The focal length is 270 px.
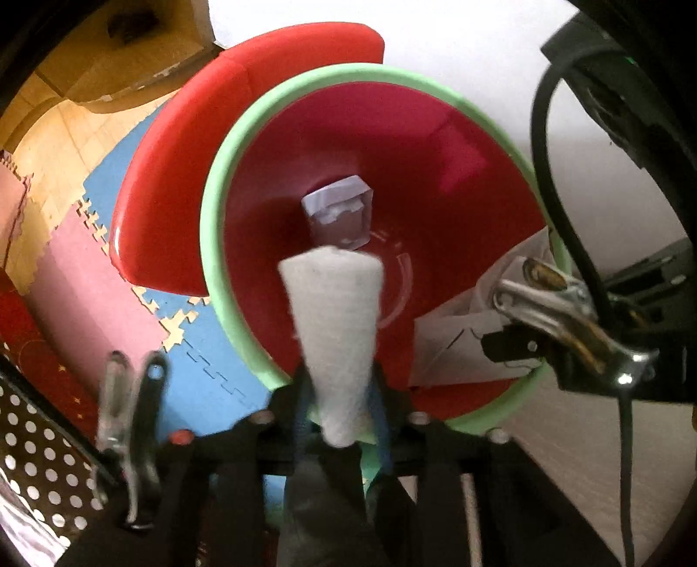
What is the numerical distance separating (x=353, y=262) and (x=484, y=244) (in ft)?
0.72

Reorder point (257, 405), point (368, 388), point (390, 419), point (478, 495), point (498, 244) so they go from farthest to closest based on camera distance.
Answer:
point (257, 405) > point (498, 244) > point (368, 388) > point (390, 419) > point (478, 495)

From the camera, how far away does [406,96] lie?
161 mm

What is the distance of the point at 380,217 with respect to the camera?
354 millimetres

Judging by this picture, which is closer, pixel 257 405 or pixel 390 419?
pixel 390 419

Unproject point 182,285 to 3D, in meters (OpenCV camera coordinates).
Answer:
(-0.123, -0.009, 0.187)

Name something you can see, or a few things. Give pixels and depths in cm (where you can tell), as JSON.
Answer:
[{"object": "small lilac box", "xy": [340, 214], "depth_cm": 28.1}, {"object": "red lid", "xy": [174, 174], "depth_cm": 12.8}, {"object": "white foam-net sleeve", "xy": [335, 314]}, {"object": "white wall", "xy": [458, 44]}]

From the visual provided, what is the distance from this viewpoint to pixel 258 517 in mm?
45

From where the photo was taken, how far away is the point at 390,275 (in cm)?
38.6

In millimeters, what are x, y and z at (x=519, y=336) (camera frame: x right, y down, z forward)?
(90, 19, 111)

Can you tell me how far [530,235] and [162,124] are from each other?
27.8 cm

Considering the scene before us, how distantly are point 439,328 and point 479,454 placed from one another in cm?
9.9

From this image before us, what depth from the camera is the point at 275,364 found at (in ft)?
0.42

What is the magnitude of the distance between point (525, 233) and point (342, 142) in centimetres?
18.2

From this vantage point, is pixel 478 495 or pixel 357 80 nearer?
pixel 478 495

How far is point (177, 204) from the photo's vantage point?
0.470ft

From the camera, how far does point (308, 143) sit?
7.68 inches

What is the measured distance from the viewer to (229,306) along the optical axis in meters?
0.12
